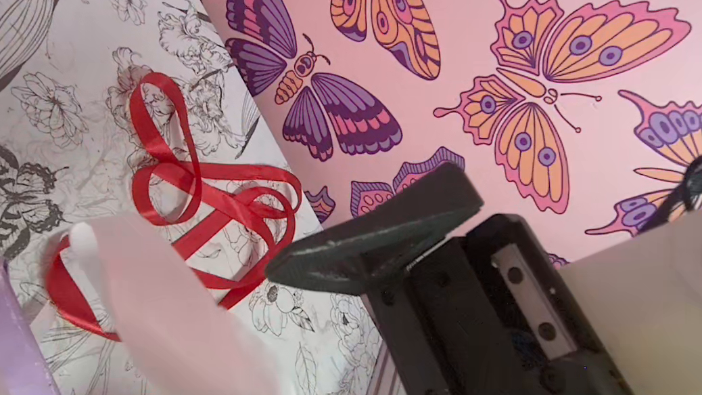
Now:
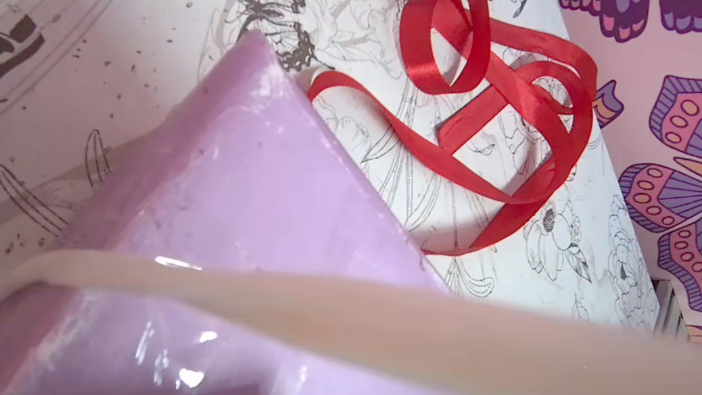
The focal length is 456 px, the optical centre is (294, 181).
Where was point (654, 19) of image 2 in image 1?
[336, 147]
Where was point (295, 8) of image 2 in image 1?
[46, 190]
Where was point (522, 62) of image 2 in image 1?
[243, 188]
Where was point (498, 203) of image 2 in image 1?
[223, 290]
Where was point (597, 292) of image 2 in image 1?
[320, 337]
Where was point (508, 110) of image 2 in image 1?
[232, 223]
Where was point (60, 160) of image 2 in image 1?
out of view
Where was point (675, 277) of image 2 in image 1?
hidden
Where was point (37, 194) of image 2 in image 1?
out of view
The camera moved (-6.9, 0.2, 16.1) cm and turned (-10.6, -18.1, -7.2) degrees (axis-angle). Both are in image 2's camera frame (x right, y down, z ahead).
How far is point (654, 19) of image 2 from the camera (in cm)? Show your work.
Same point in image 1: (336, 147)
Lens distortion: small, but non-square pixels can throw off triangulation
Estimated depth ≈ 43.2 cm
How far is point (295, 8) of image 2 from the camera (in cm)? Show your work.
Same point in image 1: (46, 190)
Lens distortion: small, but non-square pixels can throw off triangulation
Estimated depth ≈ 22.6 cm
